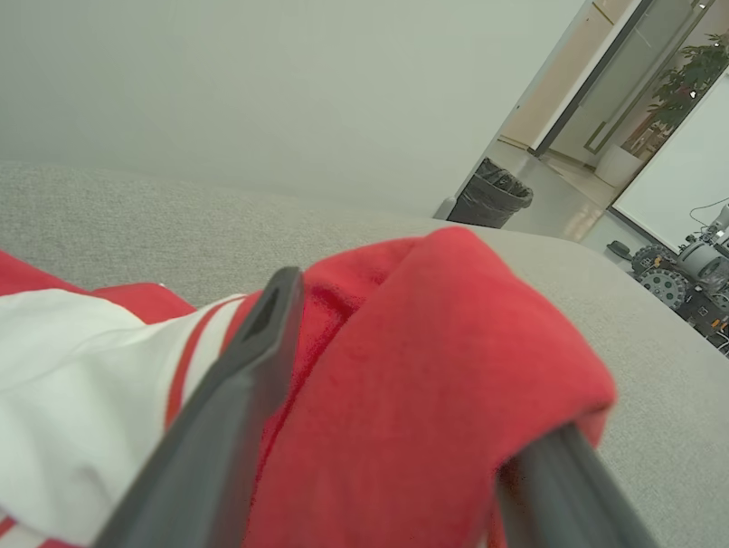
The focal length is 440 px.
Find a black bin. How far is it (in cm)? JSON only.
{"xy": [495, 194], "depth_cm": 114.9}
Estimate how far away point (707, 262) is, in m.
1.889
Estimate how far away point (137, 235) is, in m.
0.282
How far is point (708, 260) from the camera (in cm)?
188.5
